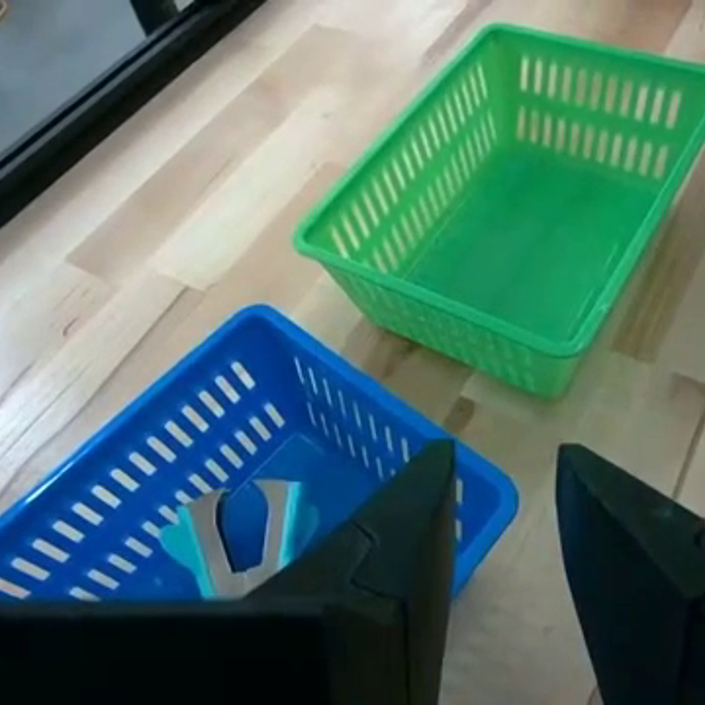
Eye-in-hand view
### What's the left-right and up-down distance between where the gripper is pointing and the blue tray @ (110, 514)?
left 11.7 cm and down 5.9 cm

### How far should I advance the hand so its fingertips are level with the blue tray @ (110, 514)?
7.3 cm

